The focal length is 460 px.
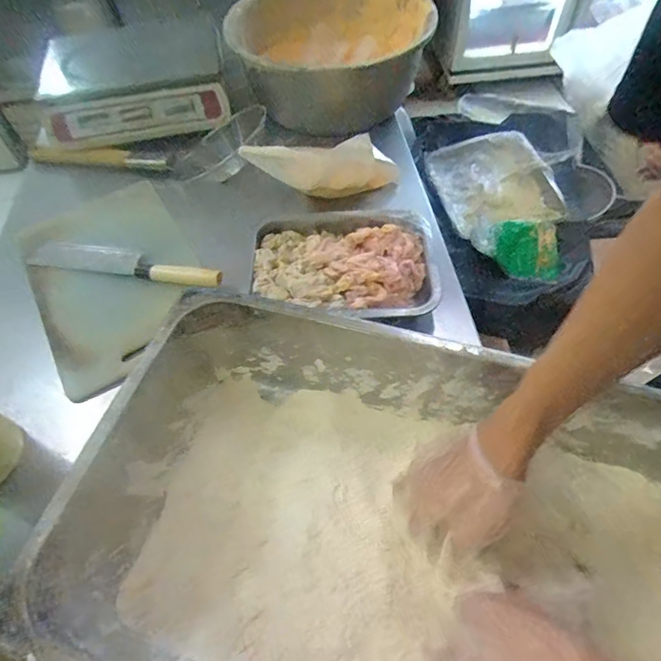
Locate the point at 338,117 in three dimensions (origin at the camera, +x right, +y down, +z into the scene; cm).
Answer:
(1.3, -36.2, 78.8)

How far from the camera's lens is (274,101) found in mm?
753

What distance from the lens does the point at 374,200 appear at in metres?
0.762

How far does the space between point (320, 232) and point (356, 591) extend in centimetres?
45.6

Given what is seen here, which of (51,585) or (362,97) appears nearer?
(51,585)

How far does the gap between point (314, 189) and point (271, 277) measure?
180mm

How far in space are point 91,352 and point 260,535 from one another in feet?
1.055

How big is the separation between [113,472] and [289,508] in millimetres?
180

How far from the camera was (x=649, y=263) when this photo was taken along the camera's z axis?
1.089 feet

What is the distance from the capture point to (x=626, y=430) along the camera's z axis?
42.2 cm

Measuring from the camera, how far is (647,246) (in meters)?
0.333

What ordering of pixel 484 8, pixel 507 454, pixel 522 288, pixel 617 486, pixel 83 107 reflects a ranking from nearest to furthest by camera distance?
pixel 507 454 < pixel 617 486 < pixel 83 107 < pixel 522 288 < pixel 484 8

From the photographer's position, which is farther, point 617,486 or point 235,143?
point 235,143

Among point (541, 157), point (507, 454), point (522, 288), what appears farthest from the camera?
point (541, 157)

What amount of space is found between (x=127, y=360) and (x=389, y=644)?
43.4 centimetres

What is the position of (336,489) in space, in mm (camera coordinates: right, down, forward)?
(7, 169, 493)

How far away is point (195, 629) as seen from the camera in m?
0.416

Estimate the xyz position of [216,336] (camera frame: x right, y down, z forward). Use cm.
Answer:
(-12.2, 0.7, 49.7)

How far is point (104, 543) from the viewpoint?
1.339 feet

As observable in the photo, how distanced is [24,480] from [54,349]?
166 millimetres

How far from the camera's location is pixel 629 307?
1.110ft

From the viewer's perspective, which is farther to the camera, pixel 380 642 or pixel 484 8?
pixel 484 8

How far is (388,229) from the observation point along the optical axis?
63.8 cm
